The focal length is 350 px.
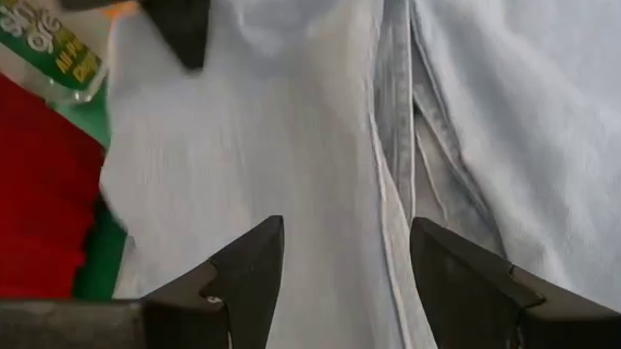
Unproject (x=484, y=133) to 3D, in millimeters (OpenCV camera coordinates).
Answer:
(116, -28, 235)

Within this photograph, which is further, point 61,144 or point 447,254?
point 61,144

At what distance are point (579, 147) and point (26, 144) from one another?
342 mm

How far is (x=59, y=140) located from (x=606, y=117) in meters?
0.36

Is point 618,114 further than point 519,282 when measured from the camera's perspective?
Yes

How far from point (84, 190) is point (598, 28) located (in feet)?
1.28

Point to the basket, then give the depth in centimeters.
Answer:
[9,182], 20.2 centimeters

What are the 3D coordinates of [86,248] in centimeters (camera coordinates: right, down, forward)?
(-17.2, 5.7, 26.5)

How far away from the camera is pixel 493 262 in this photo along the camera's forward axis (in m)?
0.08

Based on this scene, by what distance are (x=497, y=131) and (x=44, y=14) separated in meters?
0.37

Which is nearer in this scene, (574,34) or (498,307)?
(498,307)

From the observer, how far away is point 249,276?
0.07 m

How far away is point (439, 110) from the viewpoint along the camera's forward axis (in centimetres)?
25.2

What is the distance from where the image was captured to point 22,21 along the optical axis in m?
0.28

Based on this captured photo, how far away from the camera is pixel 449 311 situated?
0.08 m

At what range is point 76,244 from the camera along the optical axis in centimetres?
24.9

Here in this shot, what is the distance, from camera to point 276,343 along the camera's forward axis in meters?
0.20

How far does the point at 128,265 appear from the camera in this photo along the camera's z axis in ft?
0.81

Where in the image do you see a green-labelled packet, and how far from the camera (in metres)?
(29, 29), 0.287 metres
